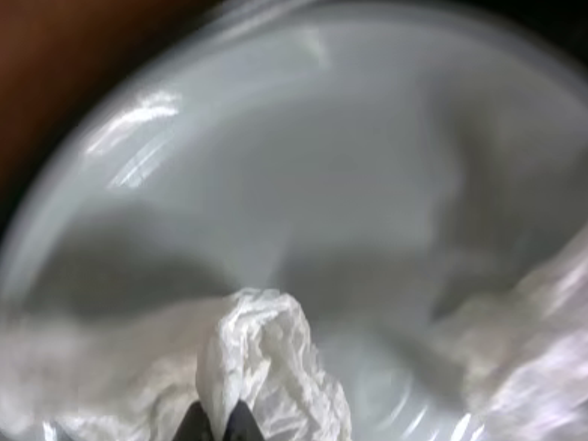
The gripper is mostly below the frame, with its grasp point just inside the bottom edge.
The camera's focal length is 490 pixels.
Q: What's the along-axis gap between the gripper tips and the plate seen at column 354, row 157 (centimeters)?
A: 6.3 cm
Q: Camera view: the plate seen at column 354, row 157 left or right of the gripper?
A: Right
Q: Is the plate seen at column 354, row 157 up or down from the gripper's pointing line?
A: Up
